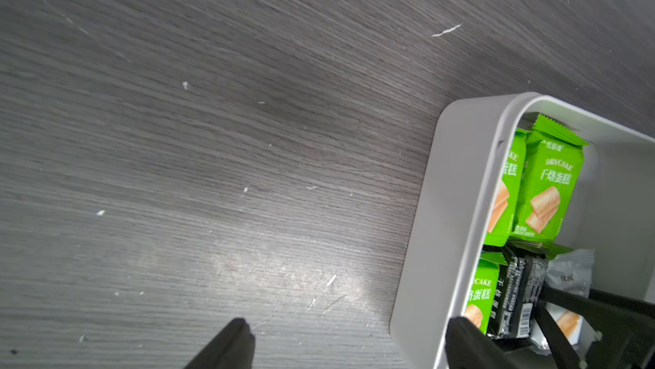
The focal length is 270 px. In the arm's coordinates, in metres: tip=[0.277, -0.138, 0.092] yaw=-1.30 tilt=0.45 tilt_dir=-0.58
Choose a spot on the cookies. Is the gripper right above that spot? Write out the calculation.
Cookies: pixel (548, 190)
Where the gripper would land: (297, 249)
Error right in the picture: about 0.169 m
Error up in the picture: about 0.031 m
Picture right, in the arm's axes = (cos(yaw), sin(yaw)) = (cos(-1.30), sin(-1.30)) = (0.267, -0.964)
Picture up, in the arm's axes = (-sin(yaw), cos(yaw)) = (0.964, 0.267)
Move = error right * picture right + error up * picture up = 0.169 * (0.267, -0.964) + 0.031 * (0.964, 0.267) = (0.075, -0.155) m
New position = tip + move = (0.277, -0.138) + (0.075, -0.155) = (0.352, -0.293) m
Length of the move = sqrt(0.075^2 + (-0.155)^2) = 0.172 m
Lined up (within 0.02 m)? 0.172 >= 0.02, so no
